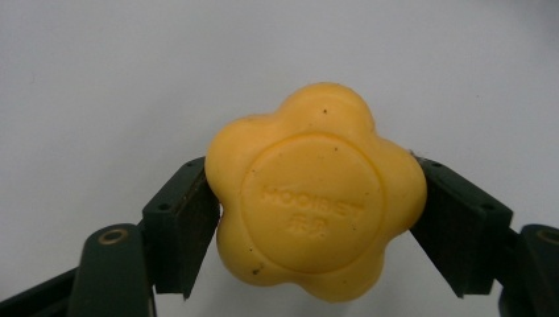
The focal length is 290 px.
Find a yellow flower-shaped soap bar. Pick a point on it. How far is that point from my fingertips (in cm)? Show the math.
Where the fingertips would meet: at (304, 177), depth ≈ 11.4 cm
Yellow flower-shaped soap bar: at (317, 184), depth ≈ 6.9 cm
Forward = object depth − fingertip depth = 6.9 − 11.4 = -4.5 cm
Right of the fingertips ≈ -0.1 cm
Down from the fingertips ≈ -0.1 cm
Straight-line distance = √(forward² + right² + down²) = √((-4.5)² + (-0.1)² + (-0.1)²) = 4.5 cm
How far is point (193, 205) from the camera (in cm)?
7.4
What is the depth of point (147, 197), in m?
0.144
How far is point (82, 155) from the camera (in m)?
0.151
